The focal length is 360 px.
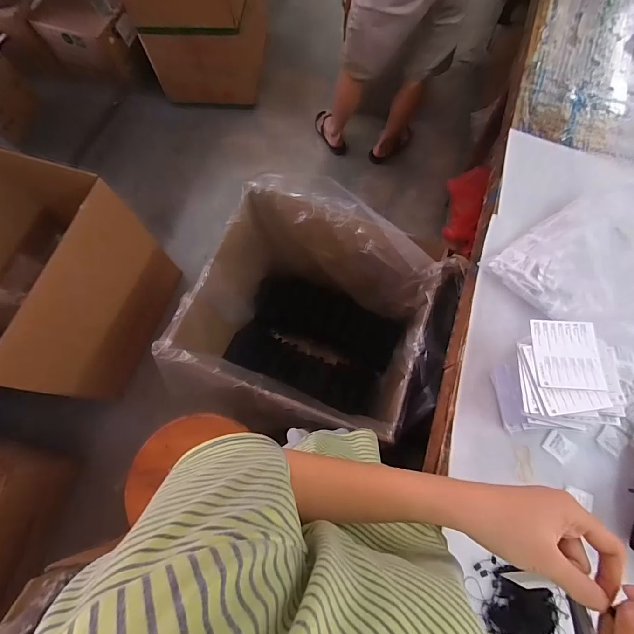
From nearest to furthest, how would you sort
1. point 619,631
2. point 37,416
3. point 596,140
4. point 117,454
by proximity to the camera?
point 619,631 < point 596,140 < point 117,454 < point 37,416

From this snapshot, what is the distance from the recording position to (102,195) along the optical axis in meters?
1.04

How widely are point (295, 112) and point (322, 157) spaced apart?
0.29 meters

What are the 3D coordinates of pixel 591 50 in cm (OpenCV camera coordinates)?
(65.6, -63.7, 85.8)

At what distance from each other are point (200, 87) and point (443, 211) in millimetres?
1288

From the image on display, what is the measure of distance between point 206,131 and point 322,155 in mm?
586

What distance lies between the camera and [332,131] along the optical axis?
1.68 metres

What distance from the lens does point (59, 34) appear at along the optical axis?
64.49 inches

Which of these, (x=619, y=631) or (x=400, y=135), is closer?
(x=619, y=631)

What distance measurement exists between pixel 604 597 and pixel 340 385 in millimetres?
1106

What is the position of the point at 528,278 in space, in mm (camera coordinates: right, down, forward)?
(379, -70, 643)

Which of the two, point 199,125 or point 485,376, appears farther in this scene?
point 199,125

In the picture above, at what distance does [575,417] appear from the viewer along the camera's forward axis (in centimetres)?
51.0

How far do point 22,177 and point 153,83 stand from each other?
0.96 m

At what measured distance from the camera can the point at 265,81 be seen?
1.83 metres

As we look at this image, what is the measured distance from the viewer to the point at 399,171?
67.58 inches

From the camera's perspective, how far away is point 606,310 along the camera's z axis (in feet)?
1.90

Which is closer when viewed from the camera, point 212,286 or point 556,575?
point 556,575

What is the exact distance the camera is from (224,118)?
1779 millimetres

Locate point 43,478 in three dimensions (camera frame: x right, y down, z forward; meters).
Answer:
(-1.135, 0.669, 1.492)

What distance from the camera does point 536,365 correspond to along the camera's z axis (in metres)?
0.51

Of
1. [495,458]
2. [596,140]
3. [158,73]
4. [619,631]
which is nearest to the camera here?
[619,631]

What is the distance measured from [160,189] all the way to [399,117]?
117.2cm
